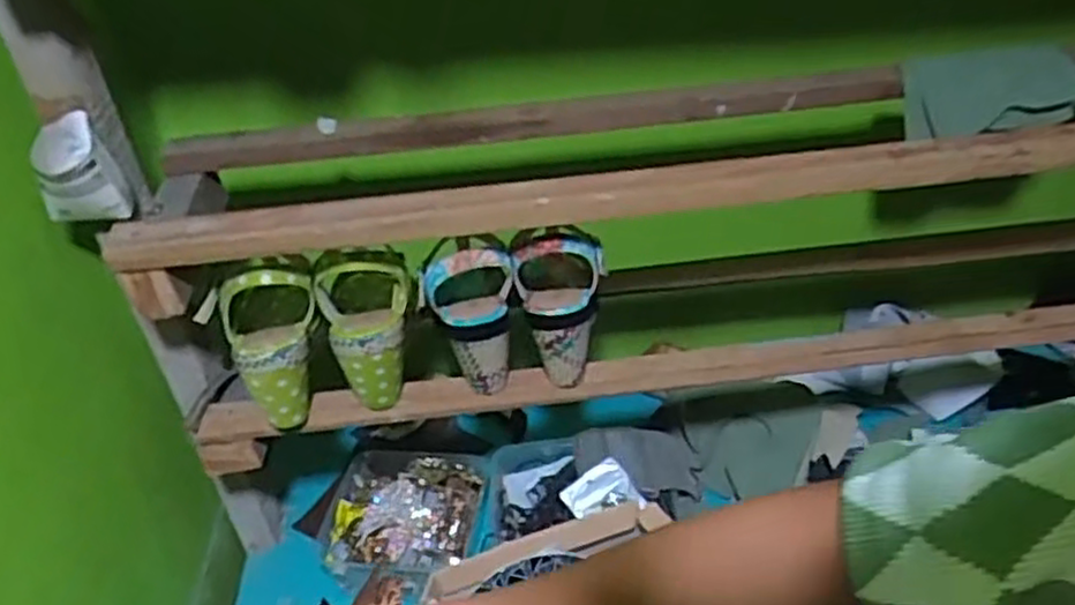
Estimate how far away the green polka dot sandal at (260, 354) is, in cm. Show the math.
Edge pixels: (260, 258), (286, 431)
Physical size ~ 15.3 cm
Size in pixels = sqrt((286 - 260)**2 + (431 - 258)**2) = 175 px
Focal length ~ 830 px
Distance = focal length * physical size / size in pixels = 830 * 15.3 / 175 = 72.6 cm
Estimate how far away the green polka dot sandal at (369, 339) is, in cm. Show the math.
Edge pixels: (373, 248), (373, 411)
Physical size ~ 14.5 cm
Size in pixels = 411 - 248 = 163 px
Distance = focal length * physical size / size in pixels = 830 * 14.5 / 163 = 73.8 cm
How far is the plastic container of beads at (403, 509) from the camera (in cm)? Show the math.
Edge pixels: (325, 516), (478, 516)
Physical size ~ 16.6 cm
Size in pixels = 478 - 325 = 153 px
Distance = focal length * physical size / size in pixels = 830 * 16.6 / 153 = 90.1 cm
